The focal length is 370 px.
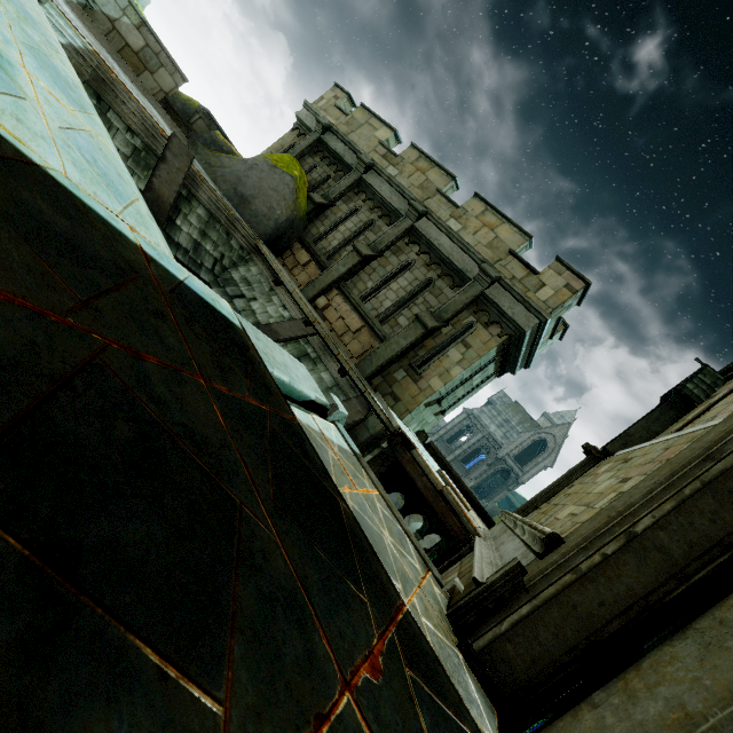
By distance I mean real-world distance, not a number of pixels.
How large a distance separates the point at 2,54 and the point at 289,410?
2.50 m

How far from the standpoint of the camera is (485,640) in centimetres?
317

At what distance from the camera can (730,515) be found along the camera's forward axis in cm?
301

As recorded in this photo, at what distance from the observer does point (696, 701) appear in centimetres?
118

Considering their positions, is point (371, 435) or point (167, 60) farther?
point (167, 60)

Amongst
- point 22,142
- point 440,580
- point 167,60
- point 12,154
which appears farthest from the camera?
point 167,60

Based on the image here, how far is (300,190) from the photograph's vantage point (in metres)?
13.0

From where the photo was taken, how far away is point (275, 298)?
10719 mm

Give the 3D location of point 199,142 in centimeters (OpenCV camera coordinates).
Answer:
(-542, -729, 1193)

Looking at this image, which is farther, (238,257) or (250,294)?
(238,257)

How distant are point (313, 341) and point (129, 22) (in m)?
9.25

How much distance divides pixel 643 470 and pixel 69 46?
12.2 m

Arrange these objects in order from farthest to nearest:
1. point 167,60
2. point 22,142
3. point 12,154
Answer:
point 167,60
point 22,142
point 12,154

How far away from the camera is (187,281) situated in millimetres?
2160

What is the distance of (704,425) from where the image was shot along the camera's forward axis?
603cm

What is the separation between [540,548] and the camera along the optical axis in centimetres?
378

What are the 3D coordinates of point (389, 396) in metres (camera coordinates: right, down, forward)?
(0.69, 0.90, 10.82)

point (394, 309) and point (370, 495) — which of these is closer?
point (370, 495)

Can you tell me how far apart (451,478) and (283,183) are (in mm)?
11644

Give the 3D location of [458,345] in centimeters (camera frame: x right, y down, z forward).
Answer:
(272, -63, 1082)

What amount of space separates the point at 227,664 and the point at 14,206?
140 centimetres

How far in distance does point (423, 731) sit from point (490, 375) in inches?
481

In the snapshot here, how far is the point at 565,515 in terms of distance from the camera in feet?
22.1
